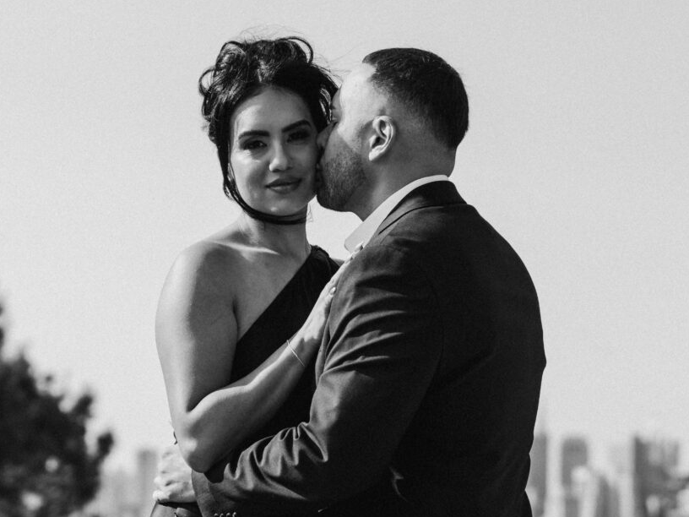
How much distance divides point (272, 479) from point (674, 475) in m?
70.5

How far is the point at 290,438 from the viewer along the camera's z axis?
372 cm

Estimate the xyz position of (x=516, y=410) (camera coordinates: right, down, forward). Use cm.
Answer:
(53, 47, 381)

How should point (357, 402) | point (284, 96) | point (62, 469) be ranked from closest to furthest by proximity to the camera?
point (357, 402), point (284, 96), point (62, 469)

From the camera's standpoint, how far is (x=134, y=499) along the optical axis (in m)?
64.7

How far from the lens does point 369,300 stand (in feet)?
11.9

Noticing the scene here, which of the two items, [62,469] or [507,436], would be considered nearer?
[507,436]

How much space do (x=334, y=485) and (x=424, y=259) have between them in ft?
2.35

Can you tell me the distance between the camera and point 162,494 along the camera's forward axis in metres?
4.49

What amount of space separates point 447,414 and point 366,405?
0.28m

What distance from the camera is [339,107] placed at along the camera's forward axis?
421 centimetres

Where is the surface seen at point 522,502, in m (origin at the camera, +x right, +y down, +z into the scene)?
(0.58, 0.79, 4.01)

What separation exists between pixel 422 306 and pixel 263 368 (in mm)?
835

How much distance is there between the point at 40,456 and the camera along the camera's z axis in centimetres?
2462

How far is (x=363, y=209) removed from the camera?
161 inches

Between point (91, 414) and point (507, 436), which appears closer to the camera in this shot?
point (507, 436)

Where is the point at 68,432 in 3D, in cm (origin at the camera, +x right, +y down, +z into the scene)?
(-566, 358, 2512)

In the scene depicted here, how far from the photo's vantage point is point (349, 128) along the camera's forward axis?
13.5 ft

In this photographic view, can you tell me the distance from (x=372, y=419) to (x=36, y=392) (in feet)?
73.4

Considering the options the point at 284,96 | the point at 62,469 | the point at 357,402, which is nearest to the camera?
the point at 357,402

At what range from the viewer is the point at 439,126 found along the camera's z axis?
4.06m

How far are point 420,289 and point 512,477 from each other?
70 centimetres

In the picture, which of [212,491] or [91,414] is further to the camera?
[91,414]
